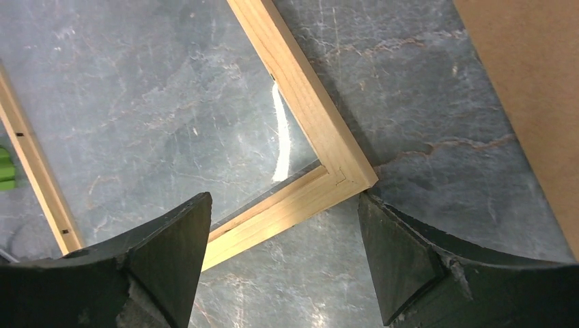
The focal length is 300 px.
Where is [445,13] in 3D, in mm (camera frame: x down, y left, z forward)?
(-63, -65, 121)

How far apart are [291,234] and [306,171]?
0.04 meters

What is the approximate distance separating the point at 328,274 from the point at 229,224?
7.4cm

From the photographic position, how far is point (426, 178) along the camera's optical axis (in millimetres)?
136

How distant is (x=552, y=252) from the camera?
0.386 feet

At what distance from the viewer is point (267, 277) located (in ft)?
0.64

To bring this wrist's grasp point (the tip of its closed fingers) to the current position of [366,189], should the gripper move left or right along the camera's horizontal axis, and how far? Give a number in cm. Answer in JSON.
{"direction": "right", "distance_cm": 4.2}

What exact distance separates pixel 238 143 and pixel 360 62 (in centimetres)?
8.8

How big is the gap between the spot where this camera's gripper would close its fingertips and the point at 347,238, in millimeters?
43

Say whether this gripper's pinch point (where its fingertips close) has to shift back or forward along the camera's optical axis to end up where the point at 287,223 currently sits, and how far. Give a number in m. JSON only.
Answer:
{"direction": "forward", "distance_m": 0.020}

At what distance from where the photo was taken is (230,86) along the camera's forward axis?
183 mm

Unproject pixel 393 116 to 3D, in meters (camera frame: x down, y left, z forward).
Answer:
(-0.023, -0.050, 0.138)

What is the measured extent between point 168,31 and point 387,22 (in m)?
0.15

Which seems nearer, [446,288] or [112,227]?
[446,288]

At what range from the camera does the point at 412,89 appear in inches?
5.21

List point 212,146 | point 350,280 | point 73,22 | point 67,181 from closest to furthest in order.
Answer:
1. point 350,280
2. point 212,146
3. point 73,22
4. point 67,181

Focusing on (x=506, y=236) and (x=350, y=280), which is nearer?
(x=506, y=236)

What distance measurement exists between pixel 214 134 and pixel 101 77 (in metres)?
0.13

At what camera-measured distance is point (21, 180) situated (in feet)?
1.23

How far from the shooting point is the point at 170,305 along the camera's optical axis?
0.10 metres

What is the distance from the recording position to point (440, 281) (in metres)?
0.07

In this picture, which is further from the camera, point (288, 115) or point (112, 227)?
point (112, 227)

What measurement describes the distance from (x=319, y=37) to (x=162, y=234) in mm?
118

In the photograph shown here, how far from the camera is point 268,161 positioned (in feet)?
0.58

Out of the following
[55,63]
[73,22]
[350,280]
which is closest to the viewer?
[350,280]

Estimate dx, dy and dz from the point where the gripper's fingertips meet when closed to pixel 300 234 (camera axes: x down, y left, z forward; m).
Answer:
(0.024, -0.009, 0.027)

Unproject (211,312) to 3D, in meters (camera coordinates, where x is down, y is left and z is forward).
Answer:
(0.116, 0.060, 0.231)
